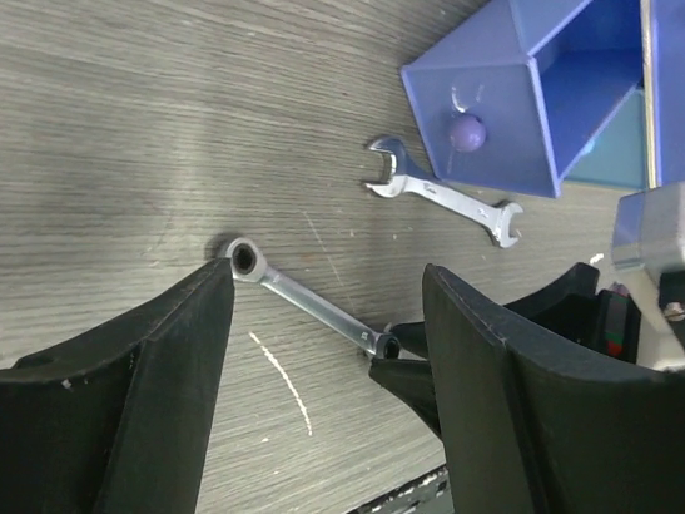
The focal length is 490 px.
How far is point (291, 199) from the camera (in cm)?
23.1
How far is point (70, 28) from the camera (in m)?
0.160
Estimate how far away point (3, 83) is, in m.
0.151
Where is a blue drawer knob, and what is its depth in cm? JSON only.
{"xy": [467, 132], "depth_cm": 24.7}
